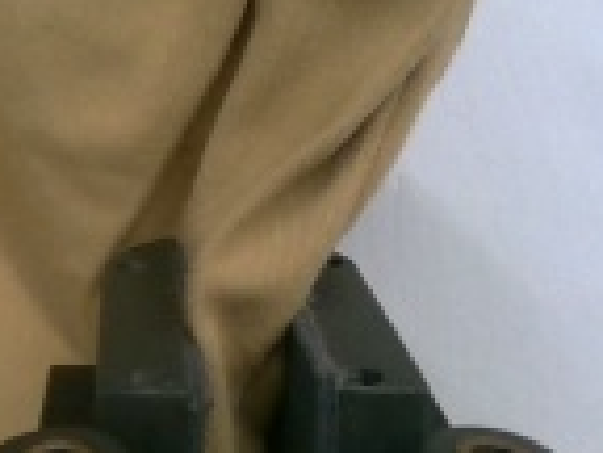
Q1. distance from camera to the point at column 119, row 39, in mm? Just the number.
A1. 96

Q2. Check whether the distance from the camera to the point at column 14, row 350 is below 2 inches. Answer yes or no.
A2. No.

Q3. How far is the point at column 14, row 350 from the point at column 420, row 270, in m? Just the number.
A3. 0.102

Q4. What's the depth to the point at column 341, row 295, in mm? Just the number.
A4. 96

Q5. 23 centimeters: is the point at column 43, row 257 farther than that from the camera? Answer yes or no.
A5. No.

